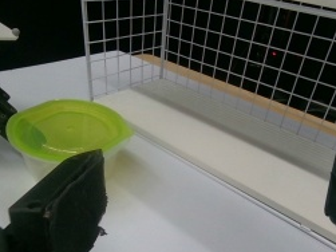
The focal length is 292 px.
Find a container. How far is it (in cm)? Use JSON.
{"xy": [67, 134], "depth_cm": 30.5}
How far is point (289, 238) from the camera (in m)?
0.274
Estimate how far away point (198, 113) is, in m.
0.434
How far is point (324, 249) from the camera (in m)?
0.267
